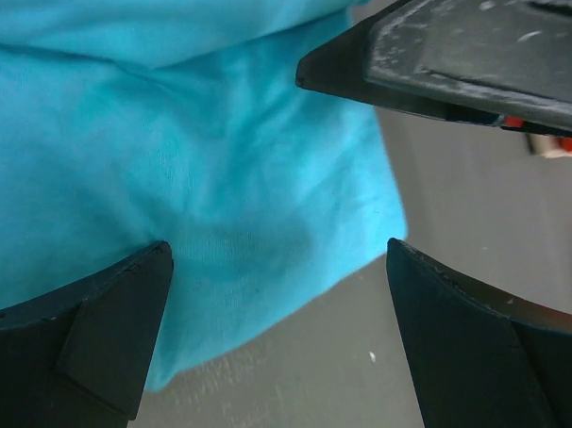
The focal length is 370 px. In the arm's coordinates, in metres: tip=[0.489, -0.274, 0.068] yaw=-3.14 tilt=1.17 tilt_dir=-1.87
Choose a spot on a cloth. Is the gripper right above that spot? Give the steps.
Cloth: pixel (141, 116)
Where the gripper would land: (243, 253)
Gap right in the picture ≈ -0.051 m
Gap up in the picture ≈ 0.057 m
Picture right, in the arm's axes = (cos(yaw), sin(yaw)) = (cos(-3.14), sin(-3.14)) = (-1.000, -0.002)
Picture up, in the arm's axes = (-sin(yaw), cos(yaw)) = (0.002, -1.000)
Move = gap right · picture right + gap up · picture up = -0.051 · (-1.000, -0.002) + 0.057 · (0.002, -1.000) = (0.051, -0.057) m
New position = tip + move = (0.489, -0.274) + (0.051, -0.057) = (0.540, -0.331) m
Length of the move = √(0.051² + (-0.057)²) = 0.076 m
Lined up (within 0.02 m)? 0.076 ≥ 0.02, so no
